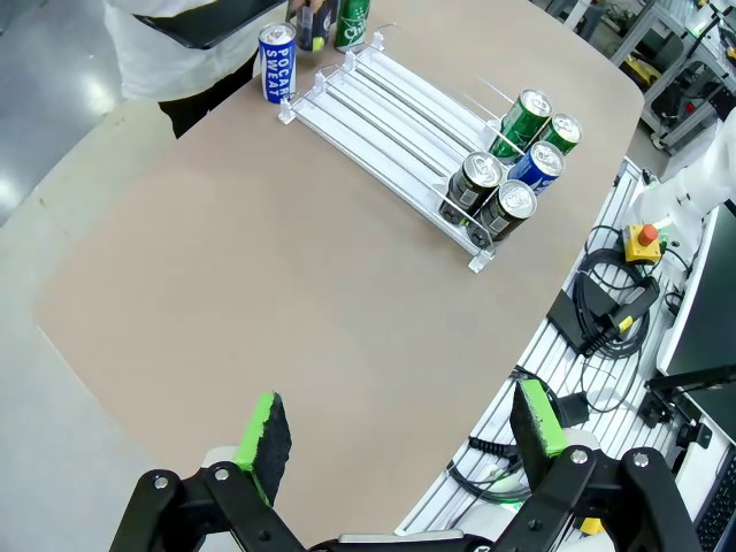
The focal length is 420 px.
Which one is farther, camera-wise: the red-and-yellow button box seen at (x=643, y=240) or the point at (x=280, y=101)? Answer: red-and-yellow button box seen at (x=643, y=240)
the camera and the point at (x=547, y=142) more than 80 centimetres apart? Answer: no
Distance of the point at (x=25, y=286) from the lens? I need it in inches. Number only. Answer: 50.0
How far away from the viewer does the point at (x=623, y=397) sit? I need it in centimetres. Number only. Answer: 71.9
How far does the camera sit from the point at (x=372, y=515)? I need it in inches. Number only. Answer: 18.6
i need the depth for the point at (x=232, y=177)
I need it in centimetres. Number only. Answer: 56.4
